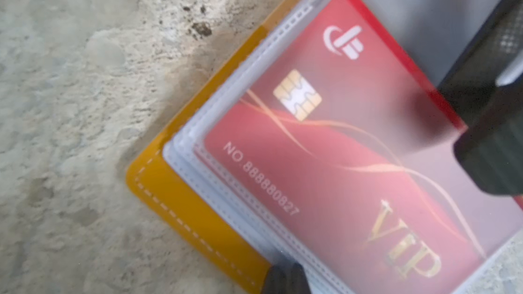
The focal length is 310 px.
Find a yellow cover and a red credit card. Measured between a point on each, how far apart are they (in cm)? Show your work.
Yellow cover: at (157, 185), depth ≈ 8.8 cm
Red credit card: at (335, 139), depth ≈ 8.5 cm
Gap in the image plane ≈ 5.1 cm
Depth gap = 8.8 - 8.5 = 0.3 cm
Straight-line distance = √(gap in the image plane² + depth gap²) = √(5.1² + 0.3²) = 5.1 cm
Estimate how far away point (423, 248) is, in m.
0.090
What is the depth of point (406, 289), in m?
0.091
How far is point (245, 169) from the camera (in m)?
0.084
